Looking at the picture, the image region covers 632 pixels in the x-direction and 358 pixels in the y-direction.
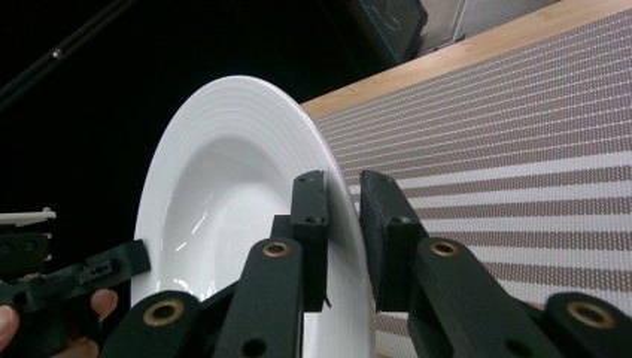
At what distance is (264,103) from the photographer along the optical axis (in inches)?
5.33

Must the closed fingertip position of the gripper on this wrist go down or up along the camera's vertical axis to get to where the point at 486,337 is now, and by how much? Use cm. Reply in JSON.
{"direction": "down", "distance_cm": 1.7}

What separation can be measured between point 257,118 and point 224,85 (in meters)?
0.036

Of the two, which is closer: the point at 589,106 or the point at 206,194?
the point at 206,194

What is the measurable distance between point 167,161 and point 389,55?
4.708 ft

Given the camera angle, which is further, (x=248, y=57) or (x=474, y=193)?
(x=248, y=57)

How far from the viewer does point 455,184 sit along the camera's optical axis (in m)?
0.264

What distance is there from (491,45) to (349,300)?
1.181 ft

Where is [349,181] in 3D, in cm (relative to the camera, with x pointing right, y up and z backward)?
(3.7, -0.3, -35.5)

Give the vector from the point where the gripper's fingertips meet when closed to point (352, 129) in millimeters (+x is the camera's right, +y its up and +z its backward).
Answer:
(39, 71, -309)

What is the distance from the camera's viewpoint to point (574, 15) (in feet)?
0.967

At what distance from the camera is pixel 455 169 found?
0.897 feet

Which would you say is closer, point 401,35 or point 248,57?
point 248,57

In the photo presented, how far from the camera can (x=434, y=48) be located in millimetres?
1698

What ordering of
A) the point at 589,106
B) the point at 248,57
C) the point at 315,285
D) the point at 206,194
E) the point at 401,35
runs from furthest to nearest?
the point at 401,35 > the point at 248,57 > the point at 589,106 > the point at 206,194 > the point at 315,285

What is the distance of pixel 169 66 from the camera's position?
1.173m

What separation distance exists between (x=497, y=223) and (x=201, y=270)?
198mm

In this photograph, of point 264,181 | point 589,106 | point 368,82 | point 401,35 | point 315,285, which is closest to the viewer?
point 315,285

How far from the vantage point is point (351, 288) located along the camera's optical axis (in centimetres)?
8.9

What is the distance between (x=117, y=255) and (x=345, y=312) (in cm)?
18.9

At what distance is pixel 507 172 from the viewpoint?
0.240 m

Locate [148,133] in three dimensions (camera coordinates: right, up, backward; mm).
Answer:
(-597, 162, -1154)

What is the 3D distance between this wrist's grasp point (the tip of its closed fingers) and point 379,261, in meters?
0.039

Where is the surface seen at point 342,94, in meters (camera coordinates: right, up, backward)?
(0.042, 0.131, -0.506)

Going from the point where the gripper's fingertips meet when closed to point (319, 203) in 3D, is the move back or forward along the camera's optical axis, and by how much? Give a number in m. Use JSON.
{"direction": "back", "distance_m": 0.031}

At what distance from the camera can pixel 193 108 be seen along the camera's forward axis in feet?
0.612

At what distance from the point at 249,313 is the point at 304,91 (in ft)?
5.123
